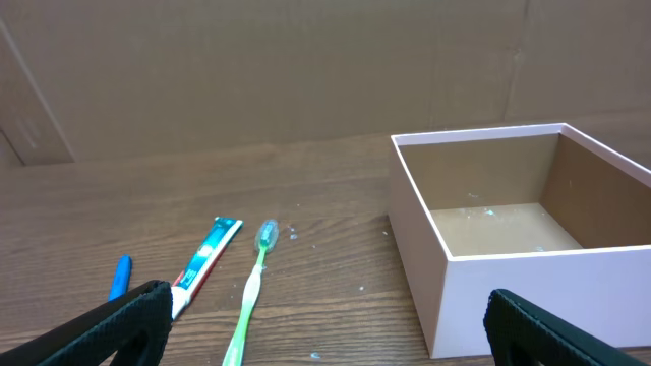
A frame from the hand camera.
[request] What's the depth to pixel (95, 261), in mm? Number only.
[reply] 365
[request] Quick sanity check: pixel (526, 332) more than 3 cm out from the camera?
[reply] Yep
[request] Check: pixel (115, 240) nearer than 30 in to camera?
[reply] Yep
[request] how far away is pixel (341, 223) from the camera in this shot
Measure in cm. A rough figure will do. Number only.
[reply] 39
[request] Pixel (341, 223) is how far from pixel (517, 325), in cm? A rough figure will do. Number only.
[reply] 32
